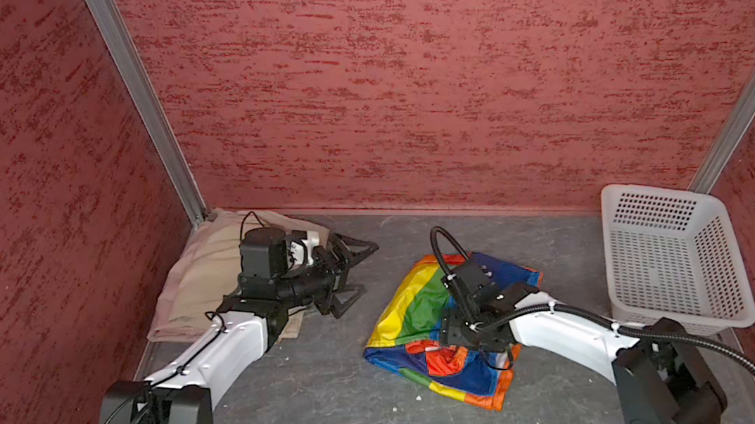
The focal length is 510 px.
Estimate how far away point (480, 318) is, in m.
0.71
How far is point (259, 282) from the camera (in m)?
0.71
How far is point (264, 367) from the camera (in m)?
0.98
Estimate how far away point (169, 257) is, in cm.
111.7
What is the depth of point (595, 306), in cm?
108.0
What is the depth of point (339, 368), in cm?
97.8
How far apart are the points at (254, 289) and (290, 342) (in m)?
0.32
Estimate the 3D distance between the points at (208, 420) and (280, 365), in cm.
50.9
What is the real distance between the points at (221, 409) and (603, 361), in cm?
68.0
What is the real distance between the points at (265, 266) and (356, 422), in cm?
36.7
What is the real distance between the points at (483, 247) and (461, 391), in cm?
38.5
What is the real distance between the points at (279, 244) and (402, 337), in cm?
33.6
